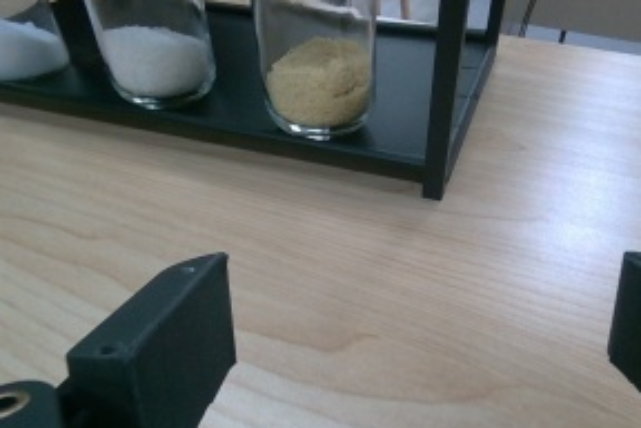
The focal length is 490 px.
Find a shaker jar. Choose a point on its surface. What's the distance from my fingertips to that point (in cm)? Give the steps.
Where the fingertips would meet: pixel (419, 275), depth: about 11.2 cm
Shaker jar: pixel (314, 14), depth: about 21.3 cm
Forward = object depth - fingertip depth = 21.3 - 11.2 = 10.1 cm
Right of the fingertips: about -3.8 cm
Down from the fingertips: about -10.9 cm
Distance = sqrt(forward^2 + right^2 + down^2) = sqrt(10.1^2 + (-3.8)^2 + (-10.9)^2) = 15.3 cm
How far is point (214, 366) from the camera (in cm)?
9.0
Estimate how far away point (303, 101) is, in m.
0.24
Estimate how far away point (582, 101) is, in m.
0.33
